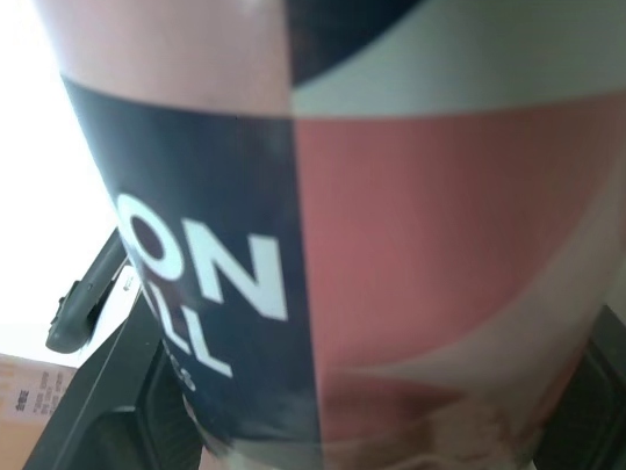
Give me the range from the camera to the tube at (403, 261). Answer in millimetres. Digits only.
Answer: 46
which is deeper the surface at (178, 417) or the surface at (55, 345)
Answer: surface at (55, 345)
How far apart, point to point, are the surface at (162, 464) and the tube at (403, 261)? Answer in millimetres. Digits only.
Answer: 45
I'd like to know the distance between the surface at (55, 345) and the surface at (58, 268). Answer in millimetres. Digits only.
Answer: 96
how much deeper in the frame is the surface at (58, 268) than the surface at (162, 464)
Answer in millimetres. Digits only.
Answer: 478
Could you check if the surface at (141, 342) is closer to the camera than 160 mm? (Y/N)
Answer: Y
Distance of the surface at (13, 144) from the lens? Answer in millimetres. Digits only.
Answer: 502
